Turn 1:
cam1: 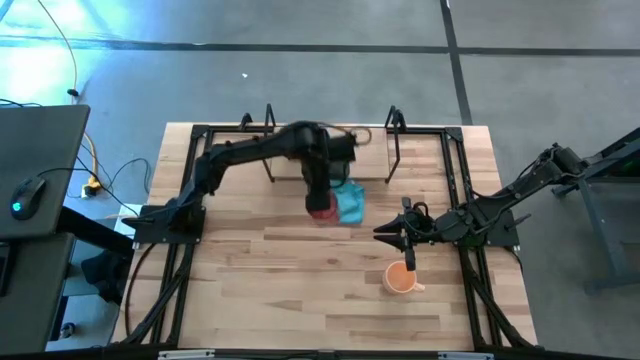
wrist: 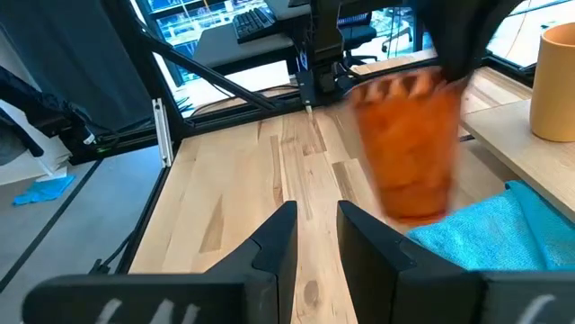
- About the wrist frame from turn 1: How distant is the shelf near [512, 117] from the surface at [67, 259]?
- 2.21 metres.
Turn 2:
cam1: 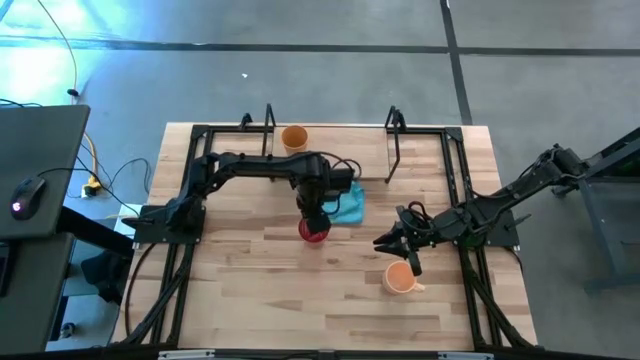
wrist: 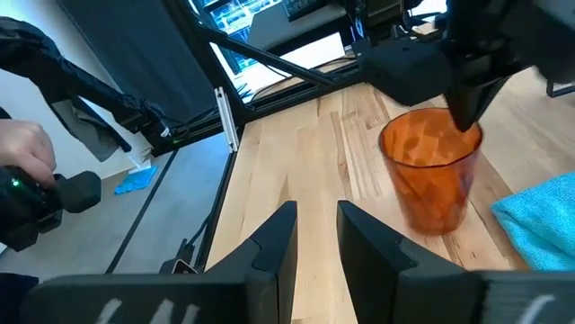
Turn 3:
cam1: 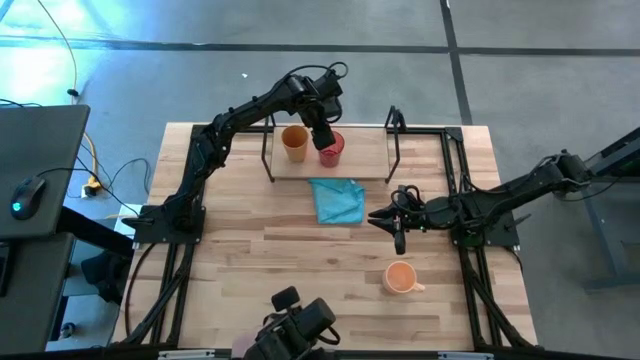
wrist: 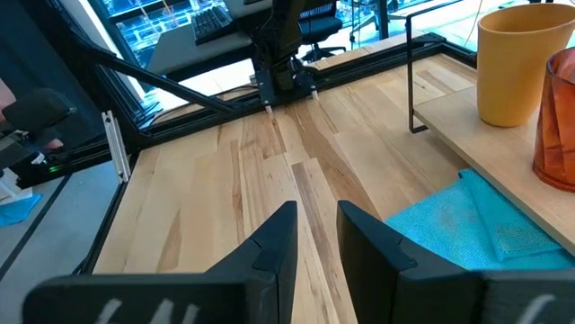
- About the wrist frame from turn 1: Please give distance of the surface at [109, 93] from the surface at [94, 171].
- 0.77 metres.
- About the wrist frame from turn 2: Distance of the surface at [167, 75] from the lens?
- 2.90 metres.
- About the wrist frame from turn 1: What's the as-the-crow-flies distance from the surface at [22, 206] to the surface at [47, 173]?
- 0.45 metres.
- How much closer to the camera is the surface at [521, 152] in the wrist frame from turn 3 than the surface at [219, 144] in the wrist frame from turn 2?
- 0.37 metres.
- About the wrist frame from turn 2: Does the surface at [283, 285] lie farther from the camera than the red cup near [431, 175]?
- No.
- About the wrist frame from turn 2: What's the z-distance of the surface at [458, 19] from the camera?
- 0.20 metres.
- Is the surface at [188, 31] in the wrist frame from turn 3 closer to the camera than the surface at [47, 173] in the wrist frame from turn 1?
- Yes.
